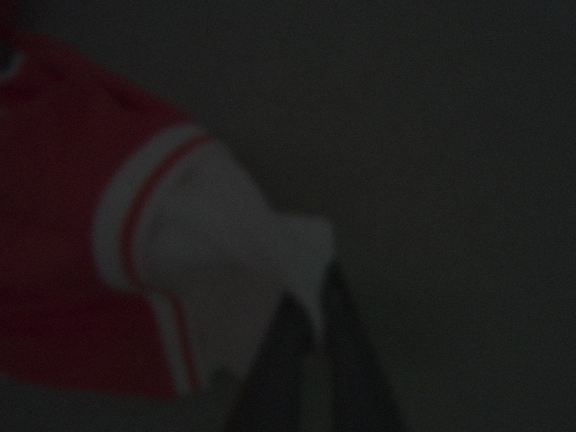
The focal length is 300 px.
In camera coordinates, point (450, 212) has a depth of 7.0 inches.
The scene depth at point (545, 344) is 6.1 inches.
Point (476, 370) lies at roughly 5.8 inches from the camera.
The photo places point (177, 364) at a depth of 5.4 inches.
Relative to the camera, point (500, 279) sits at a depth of 6.5 inches.
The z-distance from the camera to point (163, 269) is 4.2 inches.
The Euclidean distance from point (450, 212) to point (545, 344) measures 3.9 inches.
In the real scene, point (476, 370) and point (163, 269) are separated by 6.6 inches, point to point.
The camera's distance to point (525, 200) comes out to 7.4 inches.
